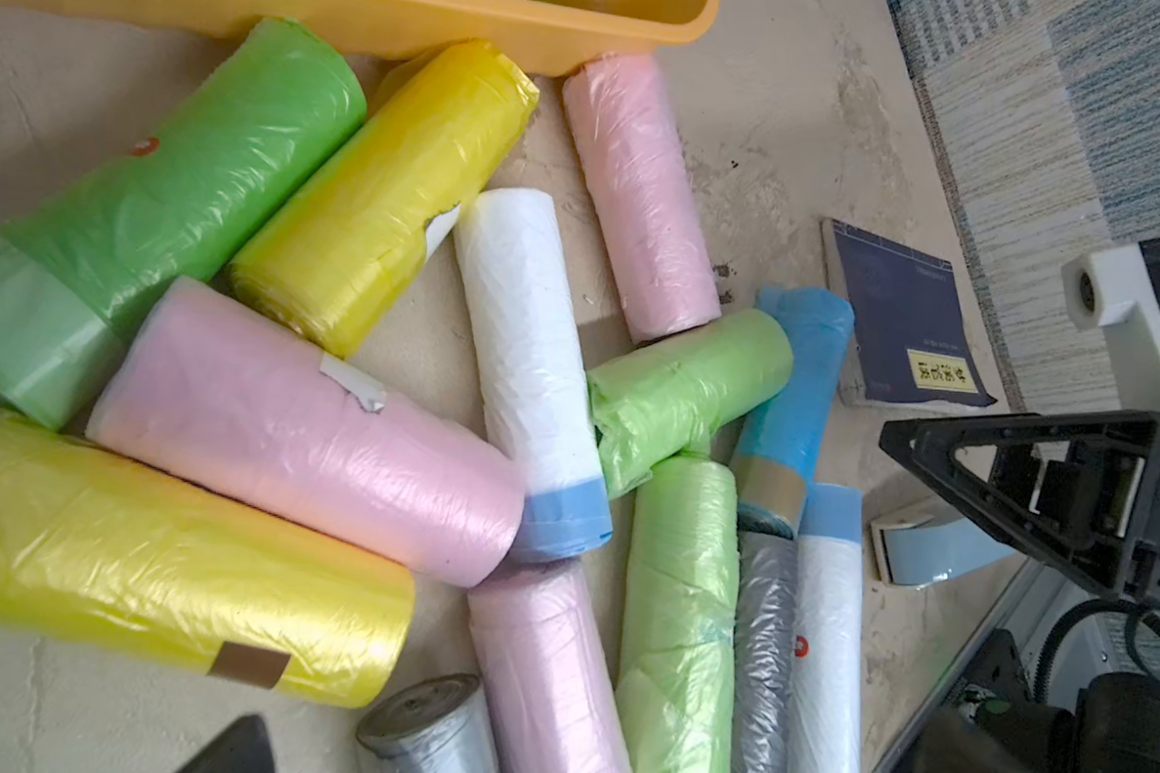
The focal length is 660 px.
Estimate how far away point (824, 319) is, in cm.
39.1
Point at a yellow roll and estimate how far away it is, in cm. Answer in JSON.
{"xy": [49, 536], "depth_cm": 16.2}
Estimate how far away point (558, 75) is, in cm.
33.4
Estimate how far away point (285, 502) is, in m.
0.203
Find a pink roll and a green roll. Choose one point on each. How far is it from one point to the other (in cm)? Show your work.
Pink roll: pixel (232, 406), depth ~ 18.8 cm
Green roll: pixel (29, 308), depth ~ 17.2 cm
Difference across the image ~ 5.1 cm
Depth difference = 18.8 - 17.2 = 1.6 cm
Straight-line distance = sqrt(difference across the image**2 + depth difference**2) = sqrt(5.1**2 + 1.6**2) = 5.3 cm
